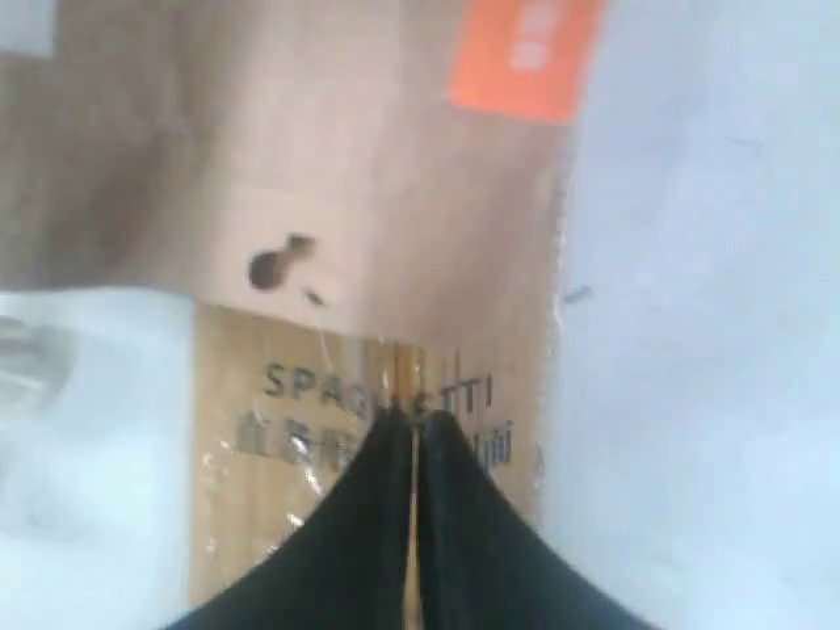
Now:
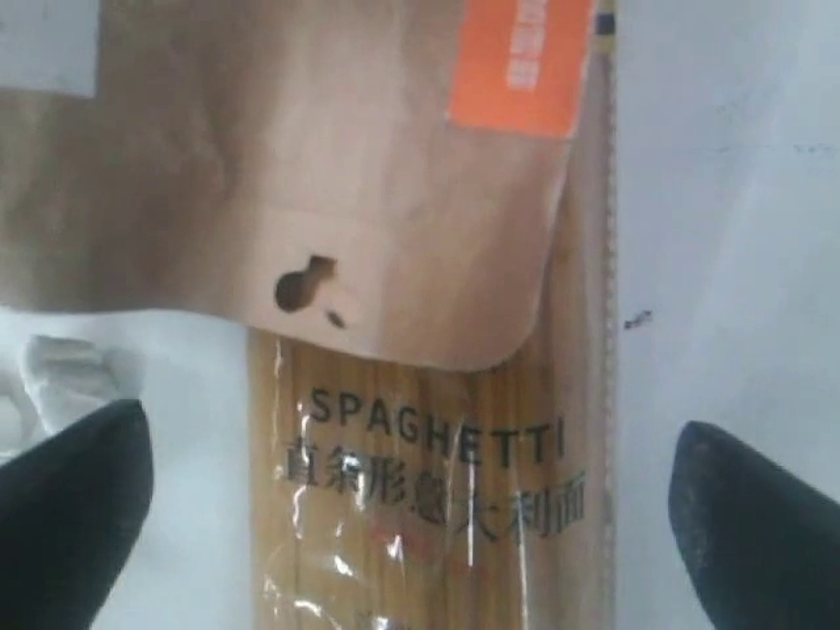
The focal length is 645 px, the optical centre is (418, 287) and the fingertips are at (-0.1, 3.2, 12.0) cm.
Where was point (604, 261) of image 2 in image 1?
[553, 239]
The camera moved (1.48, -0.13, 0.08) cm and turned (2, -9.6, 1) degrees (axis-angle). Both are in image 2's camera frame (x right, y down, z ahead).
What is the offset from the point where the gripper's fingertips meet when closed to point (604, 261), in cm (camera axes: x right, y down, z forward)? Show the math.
In image 1: (553, 239)
Lens distortion: small
With the camera's turn undone = (553, 239) rotated by (-2, 9.6, -1) degrees = (670, 256)
Parallax in x = 670 − 604 = 66 px
Pixels from centre = 670 − 418 = 252 px
Depth = (focal length × move right − pixels from centre × move ahead) / parallax = (645 × 1.48 − 252 × 0.08) / 66 = (954.6 − 20.16) / 66 = 934.44 / 66 = 14.2 cm
Right of the camera = (x − centre x) × depth / focal length = (604 − 418) × 14.2 / 645 = 4.1 cm
Down from the camera = (y − centre y) × depth / focal length = (261 − 287) × 14.2 / 645 = -0.6 cm
From the fingertips = (right, down, depth) − fingertips = (4.1, -0.6, 14.2) − (-0.1, 3.2, 12.0) = (4.2, -3.8, 2.2) cm
Would the fingertips close on that exact spot? no
